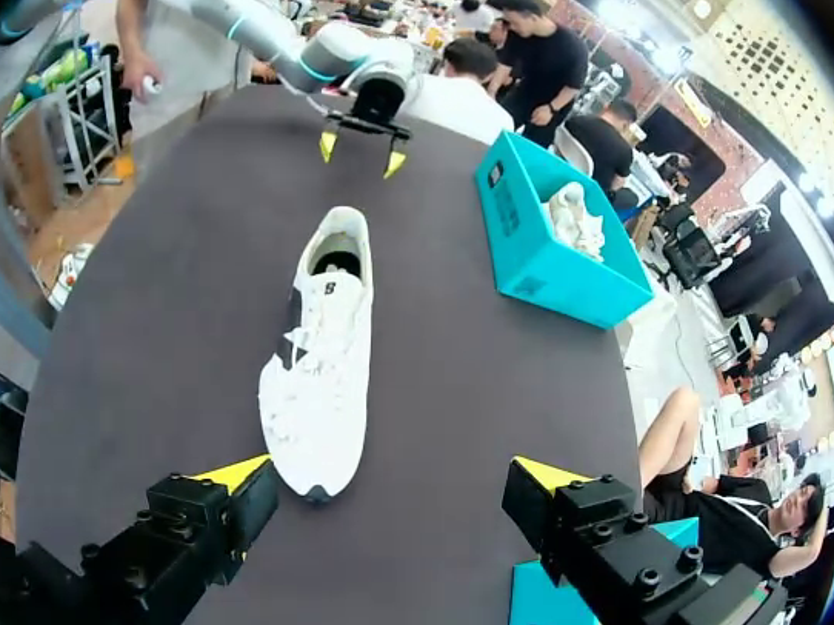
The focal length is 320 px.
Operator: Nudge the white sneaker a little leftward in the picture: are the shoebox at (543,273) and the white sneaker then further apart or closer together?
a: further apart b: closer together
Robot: a
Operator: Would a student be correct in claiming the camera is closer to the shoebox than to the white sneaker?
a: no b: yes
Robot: a
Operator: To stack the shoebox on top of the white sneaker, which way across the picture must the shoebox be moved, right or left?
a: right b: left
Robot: b
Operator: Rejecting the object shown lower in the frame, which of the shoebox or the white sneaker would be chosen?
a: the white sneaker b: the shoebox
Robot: b
